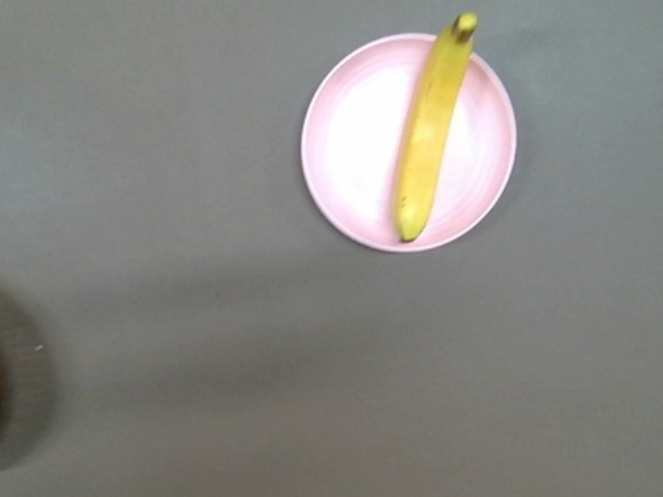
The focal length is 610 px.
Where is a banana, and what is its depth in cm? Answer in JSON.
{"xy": [432, 103], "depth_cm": 52.9}
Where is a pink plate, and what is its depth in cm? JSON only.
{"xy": [355, 117], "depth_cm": 57.3}
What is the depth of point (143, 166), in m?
0.613
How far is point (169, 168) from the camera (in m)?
0.611
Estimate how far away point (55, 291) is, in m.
0.653
